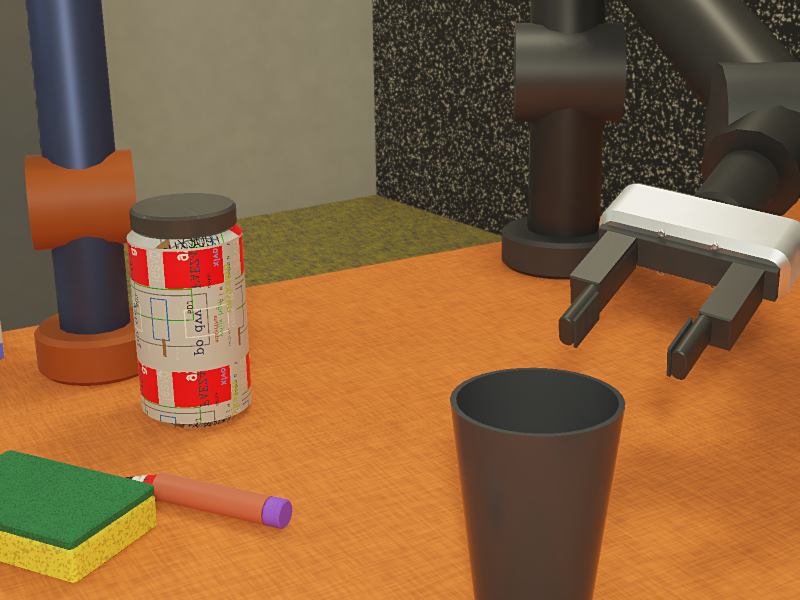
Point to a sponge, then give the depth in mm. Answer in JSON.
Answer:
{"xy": [67, 515], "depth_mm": 663}

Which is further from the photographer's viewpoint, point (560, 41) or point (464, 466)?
point (560, 41)

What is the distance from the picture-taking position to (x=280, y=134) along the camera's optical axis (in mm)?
4573

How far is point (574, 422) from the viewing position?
2.032ft

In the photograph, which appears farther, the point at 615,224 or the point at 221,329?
the point at 221,329

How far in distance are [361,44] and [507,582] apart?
4246 mm

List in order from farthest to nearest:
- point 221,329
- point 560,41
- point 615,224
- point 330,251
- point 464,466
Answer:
point 330,251 → point 560,41 → point 221,329 → point 615,224 → point 464,466

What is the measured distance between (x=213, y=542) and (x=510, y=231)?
0.566 m

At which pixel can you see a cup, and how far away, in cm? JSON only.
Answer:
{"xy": [535, 479], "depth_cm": 55.6}

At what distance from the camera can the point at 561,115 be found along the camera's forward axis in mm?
1114

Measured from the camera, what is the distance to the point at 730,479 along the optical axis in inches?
29.53

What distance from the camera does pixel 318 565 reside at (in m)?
0.661

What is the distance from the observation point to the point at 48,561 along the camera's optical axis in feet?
2.127

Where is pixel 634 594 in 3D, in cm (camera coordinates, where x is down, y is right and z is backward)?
(15.1, 12.1, -62.9)

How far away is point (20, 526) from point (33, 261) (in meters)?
1.563

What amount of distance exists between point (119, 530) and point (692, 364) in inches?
12.95

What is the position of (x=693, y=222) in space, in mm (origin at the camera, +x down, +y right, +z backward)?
(-47, 179, -747)

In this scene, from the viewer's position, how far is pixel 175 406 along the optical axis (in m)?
0.824

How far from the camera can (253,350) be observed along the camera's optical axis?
975 mm
